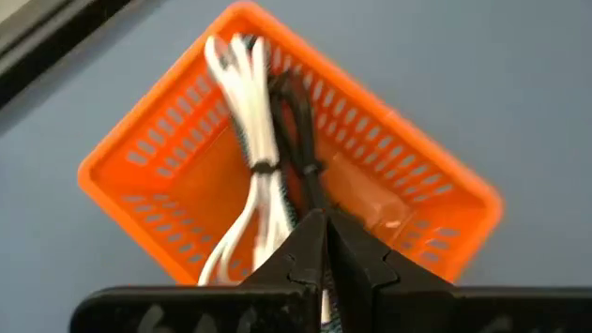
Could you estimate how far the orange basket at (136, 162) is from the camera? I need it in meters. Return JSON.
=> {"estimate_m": 0.153}
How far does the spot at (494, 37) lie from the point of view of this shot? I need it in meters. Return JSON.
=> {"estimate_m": 0.188}
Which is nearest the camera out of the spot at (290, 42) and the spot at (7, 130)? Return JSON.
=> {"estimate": "spot at (290, 42)"}
